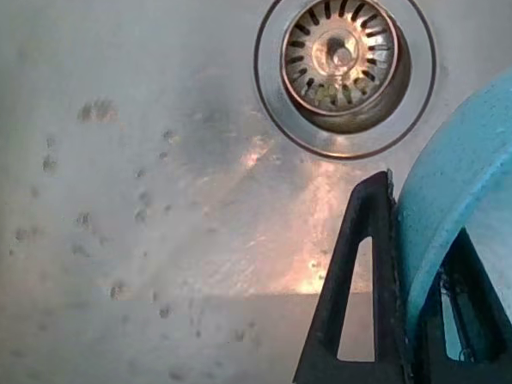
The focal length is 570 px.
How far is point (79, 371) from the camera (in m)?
0.351
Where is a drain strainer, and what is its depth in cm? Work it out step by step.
Location: (344, 55)
Edge pixels: (255, 63), (433, 63)
Span in the image = 433 − 255 = 178 px
True span ≈ 11.5 cm
Depth = focal length × true span ÷ span in the image = 570 × 11.5 ÷ 178 = 36.8 cm
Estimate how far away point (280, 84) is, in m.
0.349
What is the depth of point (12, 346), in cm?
33.9
